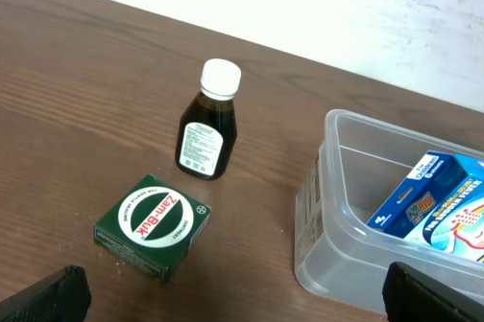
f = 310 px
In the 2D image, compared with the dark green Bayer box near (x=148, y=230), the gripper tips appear lower.
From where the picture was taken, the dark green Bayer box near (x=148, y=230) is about 9 in away.
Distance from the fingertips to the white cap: 7 in.
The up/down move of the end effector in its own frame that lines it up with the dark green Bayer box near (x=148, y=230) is 3 in down.
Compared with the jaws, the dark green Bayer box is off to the left.
